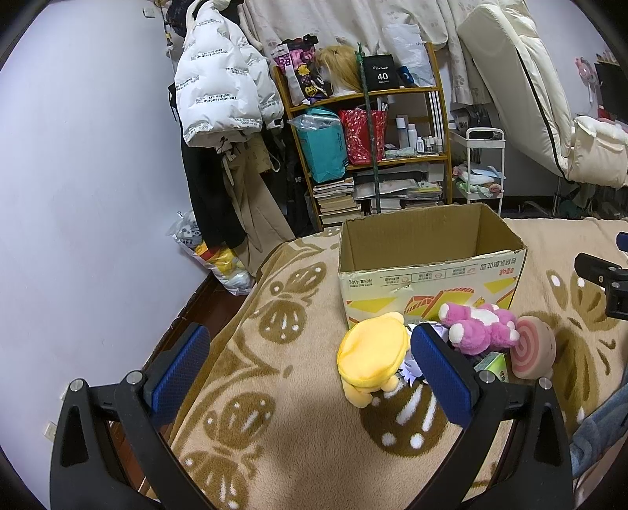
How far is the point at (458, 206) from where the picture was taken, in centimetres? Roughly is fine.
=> 34 centimetres.
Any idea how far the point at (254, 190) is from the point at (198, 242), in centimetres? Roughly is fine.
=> About 34 centimetres, straight-line.
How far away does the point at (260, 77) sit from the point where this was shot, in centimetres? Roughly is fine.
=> Somewhere near 73 centimetres.
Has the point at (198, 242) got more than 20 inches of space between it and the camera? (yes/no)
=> Yes.
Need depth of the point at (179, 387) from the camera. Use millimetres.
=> Its depth is about 71 millimetres.
